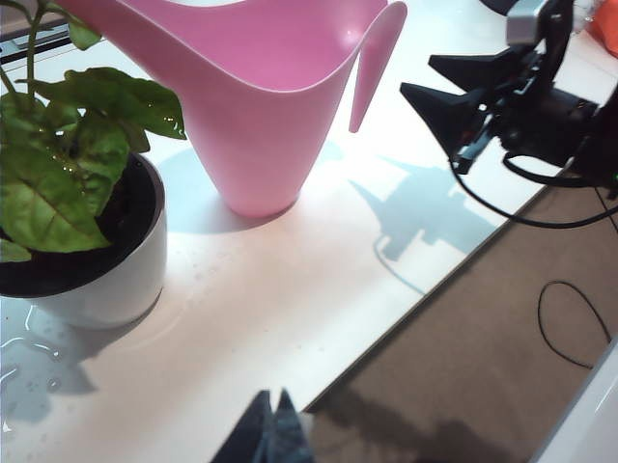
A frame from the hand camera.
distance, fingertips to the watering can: 37.1 cm
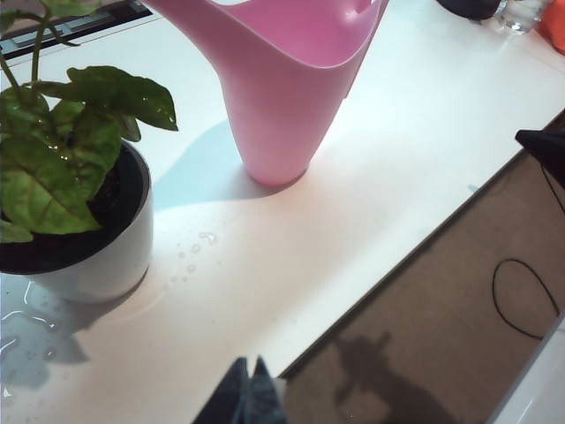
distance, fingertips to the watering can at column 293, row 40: 38.9 cm
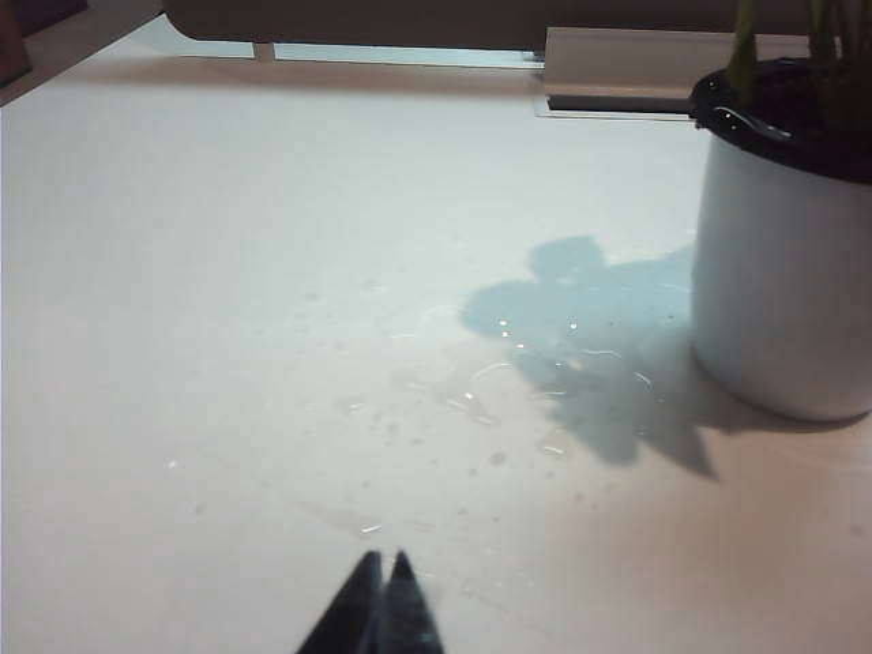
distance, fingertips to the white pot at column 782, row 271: 20.2 cm
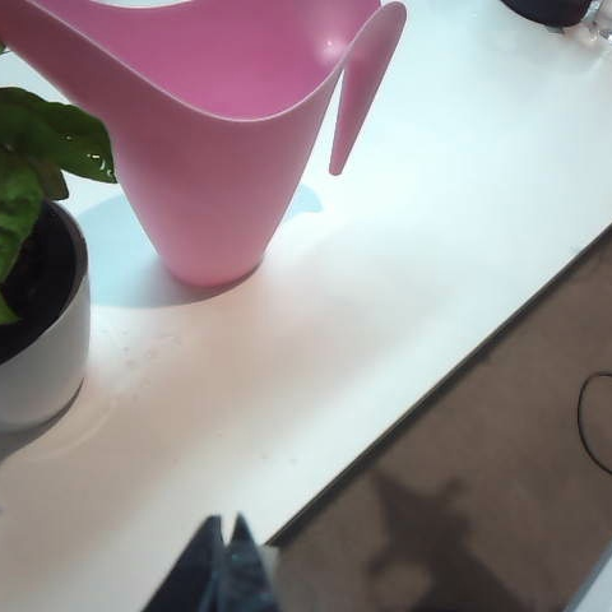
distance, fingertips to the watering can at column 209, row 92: 37.3 cm
